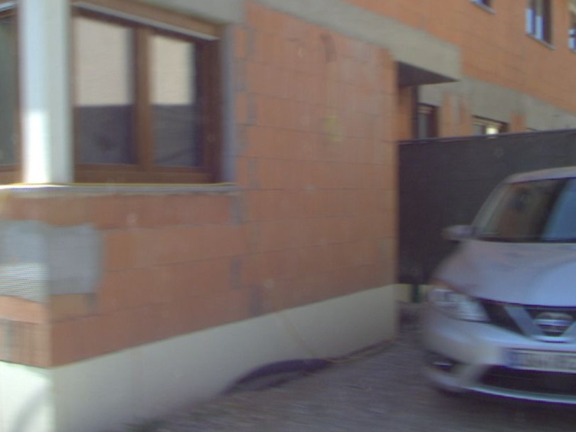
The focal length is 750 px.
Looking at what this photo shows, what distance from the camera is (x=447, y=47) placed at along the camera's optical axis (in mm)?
9637

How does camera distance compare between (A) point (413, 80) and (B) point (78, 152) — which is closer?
(B) point (78, 152)

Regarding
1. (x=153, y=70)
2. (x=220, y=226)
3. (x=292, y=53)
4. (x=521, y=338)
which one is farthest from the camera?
(x=292, y=53)

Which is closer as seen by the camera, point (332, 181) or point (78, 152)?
point (78, 152)

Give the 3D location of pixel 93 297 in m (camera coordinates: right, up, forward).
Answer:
(-1.22, -0.49, 4.62)

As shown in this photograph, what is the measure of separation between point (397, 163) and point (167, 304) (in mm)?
3943

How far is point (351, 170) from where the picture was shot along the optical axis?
24.4 ft

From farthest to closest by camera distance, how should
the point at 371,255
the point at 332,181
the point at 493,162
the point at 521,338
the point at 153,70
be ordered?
the point at 493,162
the point at 371,255
the point at 332,181
the point at 153,70
the point at 521,338

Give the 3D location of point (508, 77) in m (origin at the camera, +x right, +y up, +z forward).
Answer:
(4.11, 2.50, 14.35)

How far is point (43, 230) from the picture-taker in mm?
4298

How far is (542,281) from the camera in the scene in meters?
4.41

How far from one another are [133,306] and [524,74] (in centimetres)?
1224

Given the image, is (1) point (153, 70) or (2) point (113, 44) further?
(2) point (113, 44)

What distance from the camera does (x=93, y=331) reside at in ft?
15.1

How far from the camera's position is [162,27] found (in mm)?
5310

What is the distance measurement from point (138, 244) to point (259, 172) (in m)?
1.51

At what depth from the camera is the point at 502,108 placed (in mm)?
14068

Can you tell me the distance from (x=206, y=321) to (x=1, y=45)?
2341 millimetres

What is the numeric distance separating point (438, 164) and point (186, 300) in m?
5.26

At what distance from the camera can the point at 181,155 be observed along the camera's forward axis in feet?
38.2

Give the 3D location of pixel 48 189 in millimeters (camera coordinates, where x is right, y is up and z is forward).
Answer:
(-1440, 153, 4439)

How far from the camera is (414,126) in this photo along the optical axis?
34.9 ft

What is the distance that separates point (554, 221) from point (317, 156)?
93.6 inches
